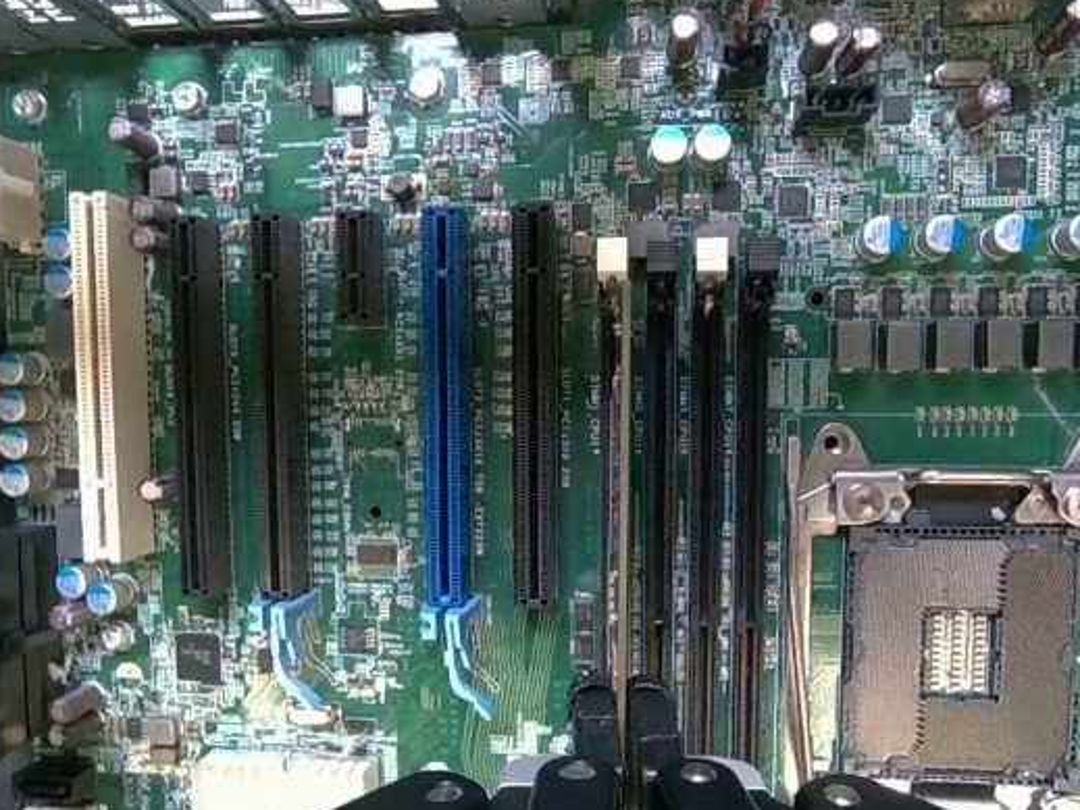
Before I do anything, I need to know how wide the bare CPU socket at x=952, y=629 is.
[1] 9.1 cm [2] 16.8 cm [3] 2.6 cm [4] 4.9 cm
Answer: 4
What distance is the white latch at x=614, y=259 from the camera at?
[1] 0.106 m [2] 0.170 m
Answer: 2
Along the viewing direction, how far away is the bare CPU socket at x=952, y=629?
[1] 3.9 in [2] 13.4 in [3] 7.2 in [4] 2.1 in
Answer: 3
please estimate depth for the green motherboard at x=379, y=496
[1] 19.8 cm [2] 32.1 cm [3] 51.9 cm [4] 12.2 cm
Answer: 1
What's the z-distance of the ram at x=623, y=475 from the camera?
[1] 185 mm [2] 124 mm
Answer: 1
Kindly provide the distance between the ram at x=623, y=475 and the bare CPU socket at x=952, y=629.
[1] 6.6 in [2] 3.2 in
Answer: 2
